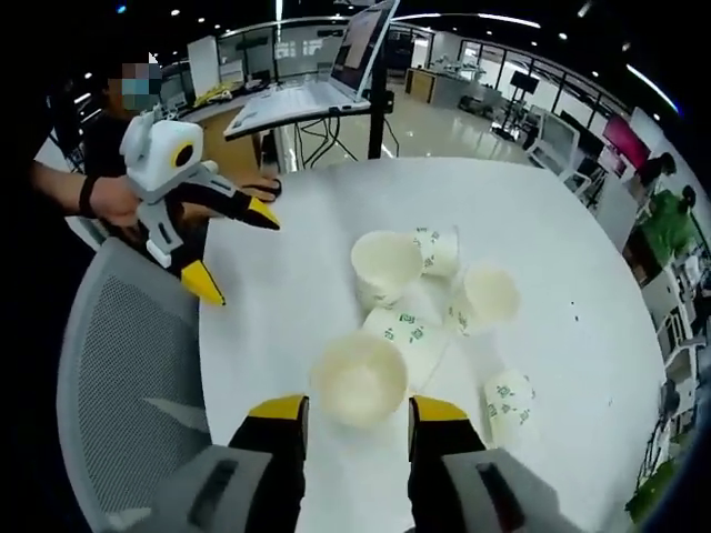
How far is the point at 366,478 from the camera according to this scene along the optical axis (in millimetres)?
179

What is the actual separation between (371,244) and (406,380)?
5.59 inches

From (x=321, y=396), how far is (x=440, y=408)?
3.78 inches

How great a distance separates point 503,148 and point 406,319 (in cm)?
369.2

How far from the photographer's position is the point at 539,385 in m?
0.230

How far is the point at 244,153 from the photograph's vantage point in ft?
4.441

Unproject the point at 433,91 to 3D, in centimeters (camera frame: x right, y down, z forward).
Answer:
(131.8, -332.3, 286.9)

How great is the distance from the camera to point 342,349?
0.174 m

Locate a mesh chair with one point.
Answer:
[123,366]

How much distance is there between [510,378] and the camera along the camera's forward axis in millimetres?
193

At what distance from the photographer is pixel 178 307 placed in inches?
10.36

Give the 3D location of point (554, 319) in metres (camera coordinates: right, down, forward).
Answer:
(0.336, 0.064, 0.287)

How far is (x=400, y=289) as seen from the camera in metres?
0.222

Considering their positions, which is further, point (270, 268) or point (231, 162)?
point (231, 162)

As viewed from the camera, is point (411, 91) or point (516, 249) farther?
point (411, 91)

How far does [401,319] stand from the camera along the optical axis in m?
0.224

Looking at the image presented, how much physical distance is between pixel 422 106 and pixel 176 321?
462.0 centimetres
